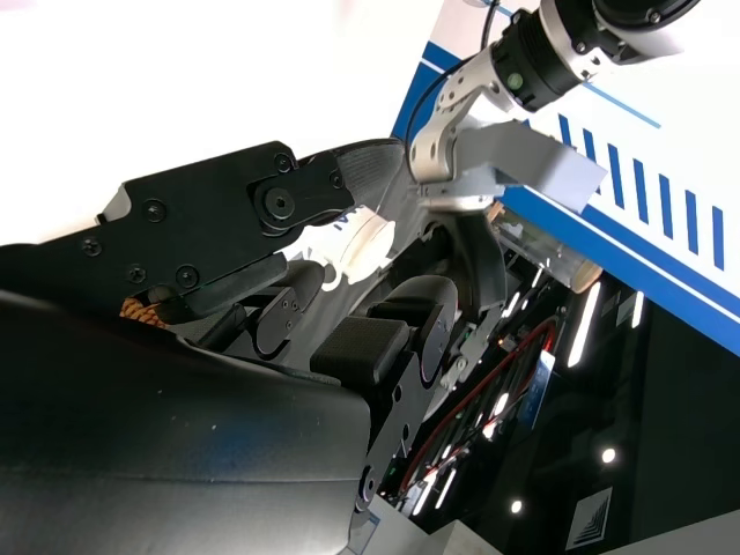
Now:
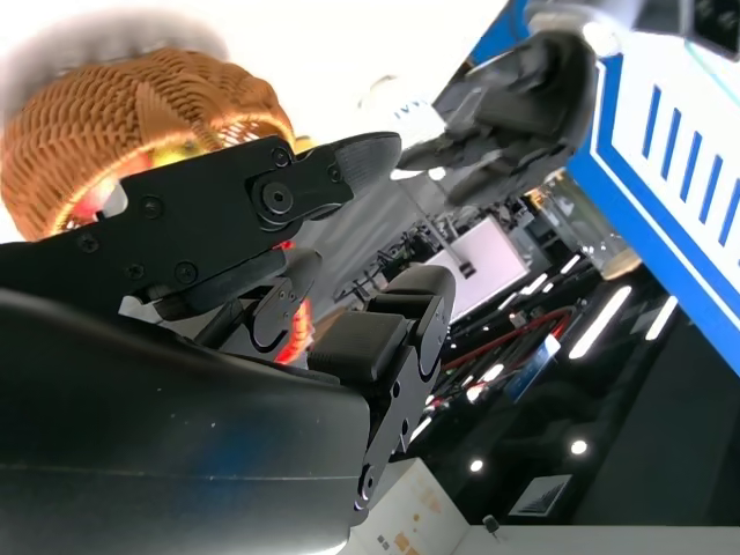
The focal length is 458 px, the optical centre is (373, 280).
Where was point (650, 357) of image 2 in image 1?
[642, 343]
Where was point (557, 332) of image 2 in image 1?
[549, 345]
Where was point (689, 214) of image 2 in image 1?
[630, 217]
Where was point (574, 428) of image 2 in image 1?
[597, 436]
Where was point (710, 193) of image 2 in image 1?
[640, 193]
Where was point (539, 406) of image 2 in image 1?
[556, 424]
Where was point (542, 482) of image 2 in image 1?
[587, 504]
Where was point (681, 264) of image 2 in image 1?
[639, 262]
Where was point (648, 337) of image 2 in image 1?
[633, 324]
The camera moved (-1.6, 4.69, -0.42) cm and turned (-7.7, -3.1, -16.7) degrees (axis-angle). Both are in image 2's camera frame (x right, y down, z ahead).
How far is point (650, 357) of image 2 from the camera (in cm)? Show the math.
In image 1: (642, 343)
Lens distortion: small
With the camera's turn undone = (642, 343) rotated by (7.7, 3.1, 16.7) degrees = (649, 362)
Shift in y = 362 - 357 = 5 px, too small to triangulate
Estimated depth: about 370.0 cm
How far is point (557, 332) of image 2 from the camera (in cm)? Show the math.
In image 1: (549, 345)
Lens distortion: small
With the camera's turn undone = (549, 345) rotated by (7.7, 3.1, 16.7) degrees = (557, 336)
Shift in y = 336 - 332 = 4 px, too small to triangulate
Estimated depth: about 472.2 cm
